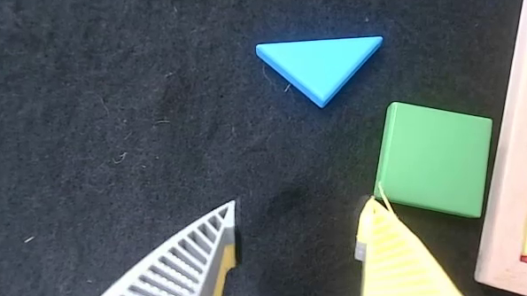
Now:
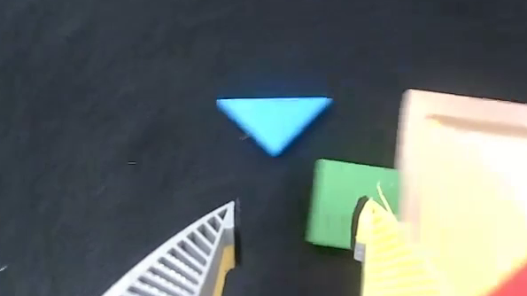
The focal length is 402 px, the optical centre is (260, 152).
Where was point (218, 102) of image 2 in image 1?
[255, 48]
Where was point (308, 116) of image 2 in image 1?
[357, 60]
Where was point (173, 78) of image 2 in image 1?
[201, 25]
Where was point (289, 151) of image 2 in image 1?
[337, 100]
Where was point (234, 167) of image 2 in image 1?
[274, 122]
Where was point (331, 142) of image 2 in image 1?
[387, 88]
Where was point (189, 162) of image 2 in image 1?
[223, 119]
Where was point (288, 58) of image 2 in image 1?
out of view
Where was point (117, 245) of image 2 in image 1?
[148, 212]
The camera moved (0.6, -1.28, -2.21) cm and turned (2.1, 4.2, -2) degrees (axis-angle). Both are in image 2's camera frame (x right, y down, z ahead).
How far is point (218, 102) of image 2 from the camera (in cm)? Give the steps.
Match in image 1: (255, 48)
Lens distortion: small
Without the rotation = (255, 48) rotated by (-2.1, -4.2, 2) degrees = (229, 63)
Disparity in y = 63 - 102 = -39 px
Pixels from centre = 63 - 152 = -89 px
Depth = (focal length * move down - pixels from centre * move ahead) / disparity = (402 * (-1.28) - (-89) * (-2.21)) / (-39) = (-514.56 - 196.69) / (-39) = -711.25 / (-39) = 18.2 cm
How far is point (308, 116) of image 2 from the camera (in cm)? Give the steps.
Match in image 1: (357, 60)
Lens distortion: small
Without the rotation = (357, 60) rotated by (-2.1, -4.2, 2) degrees = (329, 79)
Disparity in y = 79 - 116 = -37 px
Pixels from centre = 79 - 152 = -73 px
Depth = (focal length * move down - pixels from centre * move ahead) / disparity = (402 * (-1.28) - (-73) * (-2.21)) / (-37) = (-514.56 - 161.33) / (-37) = -675.89 / (-37) = 18.3 cm
